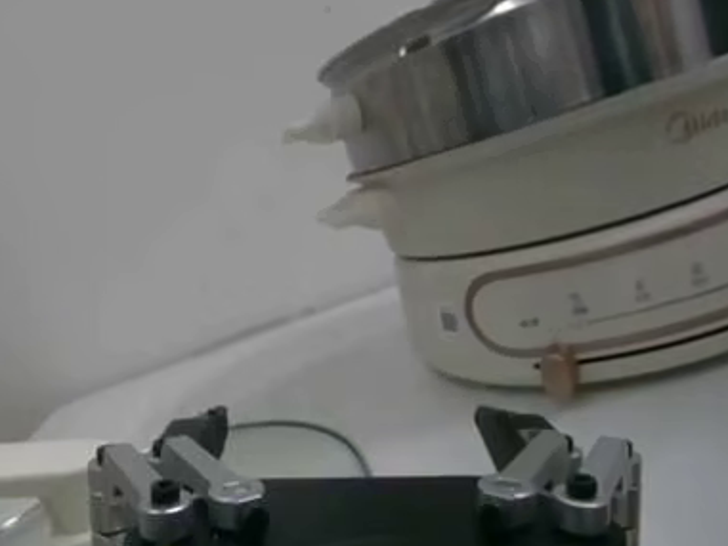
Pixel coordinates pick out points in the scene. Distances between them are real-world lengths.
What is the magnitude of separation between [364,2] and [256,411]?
0.480 metres

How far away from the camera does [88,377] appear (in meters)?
0.744

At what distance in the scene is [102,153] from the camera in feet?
2.293

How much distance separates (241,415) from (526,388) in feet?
0.752

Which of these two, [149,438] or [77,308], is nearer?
[149,438]

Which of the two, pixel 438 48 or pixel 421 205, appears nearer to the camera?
pixel 438 48

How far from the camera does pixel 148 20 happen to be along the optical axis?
0.680 meters

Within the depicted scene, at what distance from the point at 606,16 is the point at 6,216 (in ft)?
2.178

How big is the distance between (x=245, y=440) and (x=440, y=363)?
150 millimetres

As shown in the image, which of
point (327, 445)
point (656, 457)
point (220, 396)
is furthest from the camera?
point (220, 396)

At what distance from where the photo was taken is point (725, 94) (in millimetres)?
297

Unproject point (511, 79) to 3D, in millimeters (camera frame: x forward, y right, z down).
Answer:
(305, 70, -93)

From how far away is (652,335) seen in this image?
0.319 metres

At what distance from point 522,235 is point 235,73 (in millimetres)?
485

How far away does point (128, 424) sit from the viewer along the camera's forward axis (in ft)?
1.860

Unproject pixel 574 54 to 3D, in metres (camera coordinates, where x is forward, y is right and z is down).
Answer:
(0.292, 0.096, -0.100)

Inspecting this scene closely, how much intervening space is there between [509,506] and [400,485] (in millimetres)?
32

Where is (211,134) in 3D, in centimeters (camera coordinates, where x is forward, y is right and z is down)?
(71.5, -17.7, -16.0)

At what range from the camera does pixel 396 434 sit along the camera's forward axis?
14.84 inches

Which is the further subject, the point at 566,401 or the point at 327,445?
the point at 327,445

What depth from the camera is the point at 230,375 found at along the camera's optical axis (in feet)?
2.030

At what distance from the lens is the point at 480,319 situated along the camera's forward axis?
1.181 ft

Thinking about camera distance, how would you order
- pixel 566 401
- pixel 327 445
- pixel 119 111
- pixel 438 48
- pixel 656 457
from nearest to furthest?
1. pixel 656 457
2. pixel 438 48
3. pixel 566 401
4. pixel 327 445
5. pixel 119 111
